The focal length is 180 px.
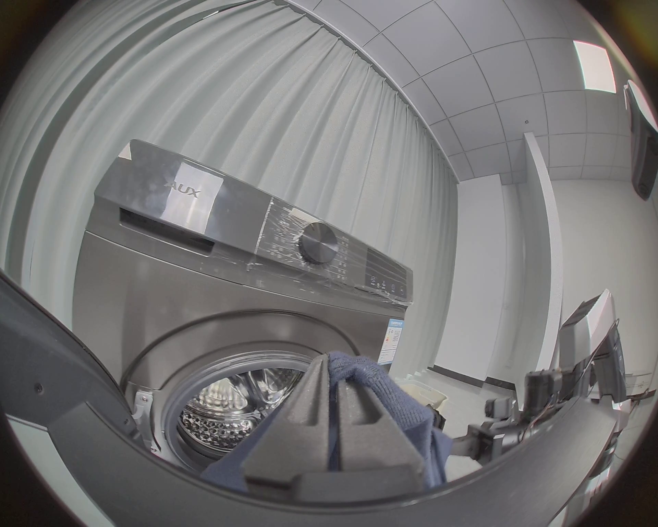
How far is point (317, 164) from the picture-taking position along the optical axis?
0.932m

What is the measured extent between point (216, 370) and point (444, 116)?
9.166 ft

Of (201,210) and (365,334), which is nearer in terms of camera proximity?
(201,210)

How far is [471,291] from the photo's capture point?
74.96 inches

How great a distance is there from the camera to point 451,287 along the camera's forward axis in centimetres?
214.3

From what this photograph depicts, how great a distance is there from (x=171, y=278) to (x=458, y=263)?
9.215 feet

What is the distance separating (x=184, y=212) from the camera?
15.7cm

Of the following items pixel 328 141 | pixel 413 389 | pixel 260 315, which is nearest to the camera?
pixel 260 315

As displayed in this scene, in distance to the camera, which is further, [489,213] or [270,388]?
[489,213]

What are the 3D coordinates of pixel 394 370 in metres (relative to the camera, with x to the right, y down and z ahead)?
(0.629, 1.026, 1.476)

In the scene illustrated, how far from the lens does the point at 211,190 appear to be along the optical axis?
179 mm

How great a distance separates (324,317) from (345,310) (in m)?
0.042

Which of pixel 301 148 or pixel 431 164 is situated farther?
pixel 431 164

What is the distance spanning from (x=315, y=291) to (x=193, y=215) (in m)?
0.186

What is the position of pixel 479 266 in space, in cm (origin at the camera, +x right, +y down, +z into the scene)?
(199.1, 5.5, 191.6)

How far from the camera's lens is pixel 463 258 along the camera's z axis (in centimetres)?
211.1

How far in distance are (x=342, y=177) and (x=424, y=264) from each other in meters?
1.155

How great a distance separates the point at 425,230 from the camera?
5.315ft

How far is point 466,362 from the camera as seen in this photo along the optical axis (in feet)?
5.424

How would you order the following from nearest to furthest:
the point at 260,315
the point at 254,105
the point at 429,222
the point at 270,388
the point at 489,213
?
1. the point at 260,315
2. the point at 270,388
3. the point at 254,105
4. the point at 429,222
5. the point at 489,213

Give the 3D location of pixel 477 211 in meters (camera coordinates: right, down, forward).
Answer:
(2.222, -0.751, 2.118)

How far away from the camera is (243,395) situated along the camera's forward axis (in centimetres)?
46.0

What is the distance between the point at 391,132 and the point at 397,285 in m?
1.612
